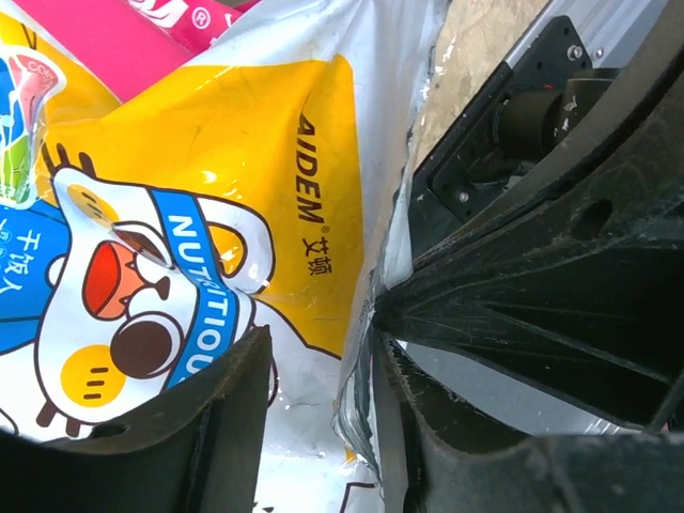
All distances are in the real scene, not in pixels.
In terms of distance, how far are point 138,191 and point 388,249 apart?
0.088 m

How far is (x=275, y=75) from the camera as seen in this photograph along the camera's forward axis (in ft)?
0.446

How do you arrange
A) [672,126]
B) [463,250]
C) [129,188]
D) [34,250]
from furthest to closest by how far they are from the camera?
1. [34,250]
2. [129,188]
3. [463,250]
4. [672,126]

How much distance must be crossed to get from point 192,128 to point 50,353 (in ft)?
0.341

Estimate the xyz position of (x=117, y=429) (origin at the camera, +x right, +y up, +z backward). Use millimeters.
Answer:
(-35, -27, -71)

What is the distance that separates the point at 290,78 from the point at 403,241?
59mm

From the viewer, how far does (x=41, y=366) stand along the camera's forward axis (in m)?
0.172

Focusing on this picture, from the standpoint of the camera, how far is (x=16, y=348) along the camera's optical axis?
173 millimetres

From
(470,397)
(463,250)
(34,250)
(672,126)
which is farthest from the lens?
(470,397)

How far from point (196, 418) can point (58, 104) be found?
0.489 ft

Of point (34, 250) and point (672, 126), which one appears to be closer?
point (672, 126)

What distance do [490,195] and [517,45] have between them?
0.135 meters

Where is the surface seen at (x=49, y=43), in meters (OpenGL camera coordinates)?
(-0.107, 0.078, -0.168)

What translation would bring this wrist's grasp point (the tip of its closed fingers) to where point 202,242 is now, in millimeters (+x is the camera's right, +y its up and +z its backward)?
(-43, 31, -16)

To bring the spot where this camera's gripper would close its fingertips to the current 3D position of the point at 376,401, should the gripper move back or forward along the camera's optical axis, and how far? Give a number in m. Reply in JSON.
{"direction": "back", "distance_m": 0.026}

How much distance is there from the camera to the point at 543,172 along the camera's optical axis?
0.111 m

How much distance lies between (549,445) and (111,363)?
0.179 meters

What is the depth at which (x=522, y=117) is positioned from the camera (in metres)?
0.390

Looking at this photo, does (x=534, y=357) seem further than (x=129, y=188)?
No

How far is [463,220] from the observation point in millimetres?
435

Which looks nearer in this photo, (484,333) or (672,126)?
(672,126)

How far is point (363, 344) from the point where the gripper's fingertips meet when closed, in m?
0.016

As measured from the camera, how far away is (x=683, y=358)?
0.097m

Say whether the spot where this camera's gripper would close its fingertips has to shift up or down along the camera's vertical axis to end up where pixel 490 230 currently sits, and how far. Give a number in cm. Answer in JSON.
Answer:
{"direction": "up", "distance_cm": 3.2}

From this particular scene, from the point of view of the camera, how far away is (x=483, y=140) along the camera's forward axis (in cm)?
41.4

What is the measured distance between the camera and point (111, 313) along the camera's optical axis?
0.184 m

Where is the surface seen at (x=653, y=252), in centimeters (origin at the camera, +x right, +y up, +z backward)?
(6.4, 0.1, -9.3)
